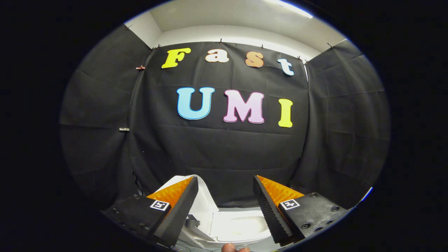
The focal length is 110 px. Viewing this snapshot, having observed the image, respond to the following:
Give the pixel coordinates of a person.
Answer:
(231,247)

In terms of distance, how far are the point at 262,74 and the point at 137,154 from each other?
1623 millimetres

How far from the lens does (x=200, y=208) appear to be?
49.0 centimetres

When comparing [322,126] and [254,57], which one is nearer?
[322,126]

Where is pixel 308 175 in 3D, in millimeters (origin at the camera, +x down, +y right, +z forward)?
(585, 917, 960)

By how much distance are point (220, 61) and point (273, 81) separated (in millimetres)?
622

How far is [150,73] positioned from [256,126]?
131.8cm

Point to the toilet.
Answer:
(241, 227)

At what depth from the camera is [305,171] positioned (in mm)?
1004

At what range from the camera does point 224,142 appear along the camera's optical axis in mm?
965

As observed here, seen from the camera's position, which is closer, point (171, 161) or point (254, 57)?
point (171, 161)

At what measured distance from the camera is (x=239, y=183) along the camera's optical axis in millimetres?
1000

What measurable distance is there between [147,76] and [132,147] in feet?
2.870

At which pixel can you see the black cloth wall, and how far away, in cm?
(224,154), 96.6 cm

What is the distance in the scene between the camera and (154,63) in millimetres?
900

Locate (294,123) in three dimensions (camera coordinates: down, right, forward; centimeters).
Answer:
(-9.6, 72.9, 108.9)

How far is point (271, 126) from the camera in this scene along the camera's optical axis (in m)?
1.039

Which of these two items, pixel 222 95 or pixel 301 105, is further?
pixel 301 105

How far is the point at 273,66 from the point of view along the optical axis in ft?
3.542

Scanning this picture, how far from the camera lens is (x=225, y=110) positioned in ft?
3.230
